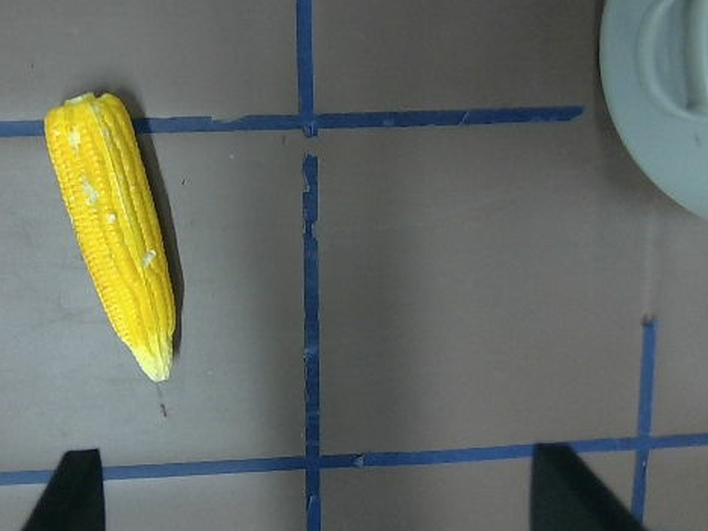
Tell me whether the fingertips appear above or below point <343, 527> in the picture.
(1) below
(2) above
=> 2
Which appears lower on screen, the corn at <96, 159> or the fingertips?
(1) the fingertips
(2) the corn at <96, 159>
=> 1
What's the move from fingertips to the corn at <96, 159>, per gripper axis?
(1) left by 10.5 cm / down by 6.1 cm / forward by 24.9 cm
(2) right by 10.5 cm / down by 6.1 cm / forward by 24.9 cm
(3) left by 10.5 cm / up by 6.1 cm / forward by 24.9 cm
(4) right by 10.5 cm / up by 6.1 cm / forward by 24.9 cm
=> 3
